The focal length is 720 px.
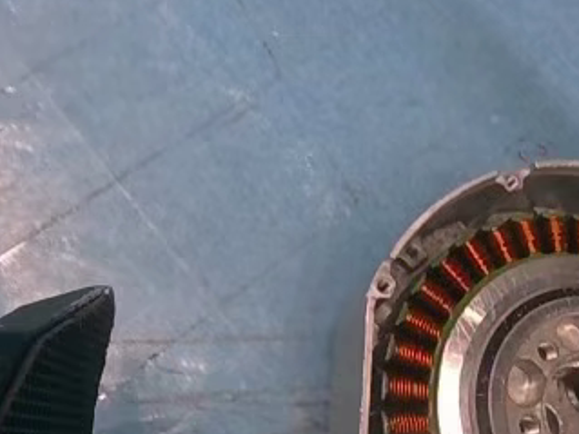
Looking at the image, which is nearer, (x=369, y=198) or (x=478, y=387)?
(x=478, y=387)

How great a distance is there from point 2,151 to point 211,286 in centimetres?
5.8

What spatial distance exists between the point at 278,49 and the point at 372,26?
0.030 meters

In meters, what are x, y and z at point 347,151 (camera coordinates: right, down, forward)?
(0.015, -0.017, 0.183)

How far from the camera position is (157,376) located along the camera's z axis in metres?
0.152

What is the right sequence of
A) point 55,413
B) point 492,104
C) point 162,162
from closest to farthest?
point 55,413 < point 162,162 < point 492,104

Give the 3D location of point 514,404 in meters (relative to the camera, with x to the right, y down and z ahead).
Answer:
(0.043, 0.036, 0.136)

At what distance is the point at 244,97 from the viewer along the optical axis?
0.185m

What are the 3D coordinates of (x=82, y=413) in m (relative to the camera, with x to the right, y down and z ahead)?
(-0.026, 0.025, 0.089)

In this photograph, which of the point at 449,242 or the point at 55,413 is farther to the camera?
the point at 449,242

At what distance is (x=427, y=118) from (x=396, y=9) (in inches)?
1.46

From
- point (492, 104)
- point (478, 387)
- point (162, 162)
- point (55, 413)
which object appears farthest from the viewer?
point (492, 104)

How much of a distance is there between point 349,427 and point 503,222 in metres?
0.055

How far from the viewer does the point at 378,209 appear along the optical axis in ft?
0.585

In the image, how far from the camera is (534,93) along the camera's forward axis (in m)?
0.203

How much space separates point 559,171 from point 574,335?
0.034m

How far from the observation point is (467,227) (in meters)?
0.151

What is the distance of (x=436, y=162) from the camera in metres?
0.187

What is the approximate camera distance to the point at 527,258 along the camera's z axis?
0.491 ft

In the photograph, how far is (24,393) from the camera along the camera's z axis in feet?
0.233

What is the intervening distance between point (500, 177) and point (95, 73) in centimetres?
10.0

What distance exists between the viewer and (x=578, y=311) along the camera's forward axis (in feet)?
0.484
